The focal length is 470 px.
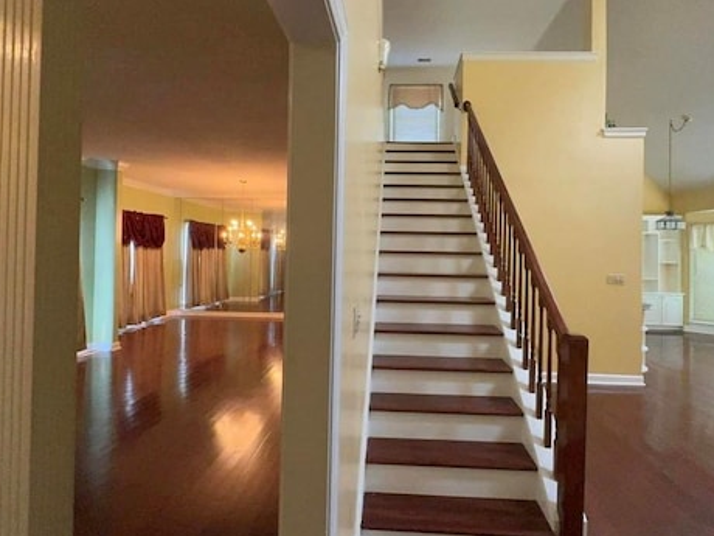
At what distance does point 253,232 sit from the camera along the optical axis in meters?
9.76

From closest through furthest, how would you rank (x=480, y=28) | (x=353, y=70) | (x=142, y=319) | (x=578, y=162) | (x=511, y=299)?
(x=353, y=70), (x=511, y=299), (x=578, y=162), (x=480, y=28), (x=142, y=319)

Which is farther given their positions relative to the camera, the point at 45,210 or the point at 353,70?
the point at 353,70

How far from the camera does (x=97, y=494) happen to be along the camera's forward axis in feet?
9.24

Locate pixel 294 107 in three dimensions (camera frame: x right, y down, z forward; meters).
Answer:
(-0.18, -0.47, 1.34)

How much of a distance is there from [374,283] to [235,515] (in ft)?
5.45

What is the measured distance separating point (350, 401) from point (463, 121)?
428 cm

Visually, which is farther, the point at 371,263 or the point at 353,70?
the point at 371,263

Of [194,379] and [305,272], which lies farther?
[194,379]

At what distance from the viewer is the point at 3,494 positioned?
4.63 feet

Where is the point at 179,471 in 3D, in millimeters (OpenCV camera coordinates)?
(-1139, 1304, 3109)

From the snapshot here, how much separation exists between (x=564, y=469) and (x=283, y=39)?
8.65 ft

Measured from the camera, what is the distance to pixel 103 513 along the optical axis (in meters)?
2.64

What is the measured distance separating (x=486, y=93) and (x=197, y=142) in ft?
10.6

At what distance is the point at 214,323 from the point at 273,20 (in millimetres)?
7395

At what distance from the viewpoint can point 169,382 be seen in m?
5.13

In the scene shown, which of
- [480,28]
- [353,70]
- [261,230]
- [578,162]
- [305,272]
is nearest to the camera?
[305,272]

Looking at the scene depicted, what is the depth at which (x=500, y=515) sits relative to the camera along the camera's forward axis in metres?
2.24

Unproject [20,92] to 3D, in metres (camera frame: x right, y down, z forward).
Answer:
(-1.00, -0.53, 1.40)

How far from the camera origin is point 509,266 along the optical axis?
3447 millimetres

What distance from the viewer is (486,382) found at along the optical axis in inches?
112

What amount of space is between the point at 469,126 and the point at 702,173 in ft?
18.3

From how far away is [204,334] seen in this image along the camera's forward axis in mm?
7944
